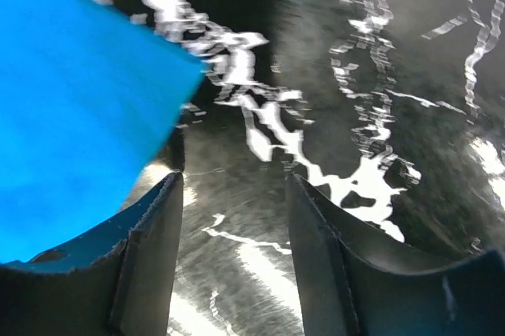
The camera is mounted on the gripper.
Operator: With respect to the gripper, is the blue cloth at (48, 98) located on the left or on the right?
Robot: Confirmed: left.
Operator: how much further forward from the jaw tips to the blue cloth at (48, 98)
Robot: Approximately 0.6 inches.
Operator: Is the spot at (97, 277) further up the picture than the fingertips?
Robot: No.
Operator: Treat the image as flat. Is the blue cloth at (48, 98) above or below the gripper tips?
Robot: The blue cloth at (48, 98) appears above the gripper tips in the image.
